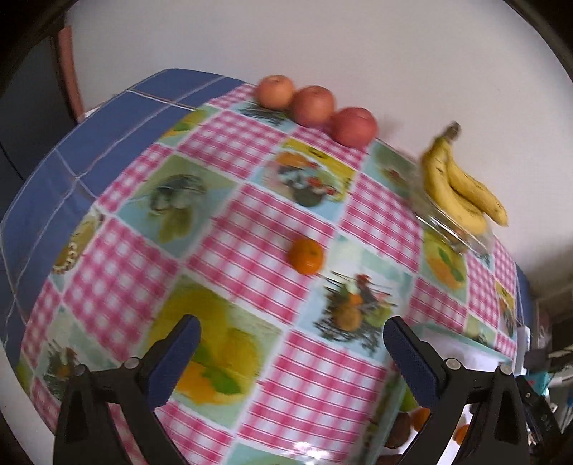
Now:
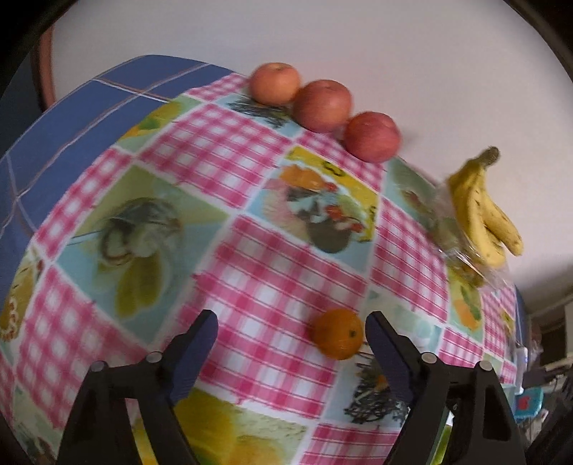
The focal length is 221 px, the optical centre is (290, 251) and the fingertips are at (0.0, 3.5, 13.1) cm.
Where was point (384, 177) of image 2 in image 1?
[365, 159]
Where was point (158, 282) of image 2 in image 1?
[189, 222]
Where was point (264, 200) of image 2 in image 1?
[262, 174]
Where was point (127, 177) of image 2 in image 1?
[169, 162]
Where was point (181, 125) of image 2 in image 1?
[205, 127]
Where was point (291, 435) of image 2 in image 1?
[268, 334]
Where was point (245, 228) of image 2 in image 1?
[248, 191]
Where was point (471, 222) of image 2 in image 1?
[434, 186]
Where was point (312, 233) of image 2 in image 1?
[295, 194]
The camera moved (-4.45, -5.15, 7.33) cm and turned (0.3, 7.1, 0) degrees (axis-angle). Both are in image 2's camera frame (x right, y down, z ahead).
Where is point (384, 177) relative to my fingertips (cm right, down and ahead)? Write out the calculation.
In image 1: (365, 159)
Lens distortion: noticeable, but triangulation still works here
With the camera's turn undone = (365, 159) rotated by (-0.3, -7.1, 0) degrees = (335, 163)
Parallax in x = 335 - 384 = -49 px
Pixels from centre = 335 - 290 = 45 px
Depth = (focal length * move right - pixels from centre * move ahead) / parallax = (221 * (-4.45) - 45 * 7.33) / (-49) = (-983.45 - 329.85) / (-49) = -1313.3 / (-49) = 26.8 cm
Right of the camera: about 12.7 cm
Down from the camera: about -10.0 cm
From the fingertips = (right, down, depth) - fingertips = (12.7, -10.0, 26.8) - (0.0, 3.5, 13.1) = (12.7, -13.5, 13.7) cm
Between the fingers? no
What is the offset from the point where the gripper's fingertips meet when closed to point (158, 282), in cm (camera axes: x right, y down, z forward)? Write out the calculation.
In image 1: (189, 222)
Lens distortion: too large to triangulate
Estimated depth: about 13.0 cm
Right of the camera: about -9.0 cm
Down from the camera: about 2.1 cm
From the fingertips = (right, down, depth) - fingertips = (-9.0, 2.1, 13.0) - (0.0, 3.5, 13.1) = (-9.0, -1.4, -0.1) cm
Between the fingers? no
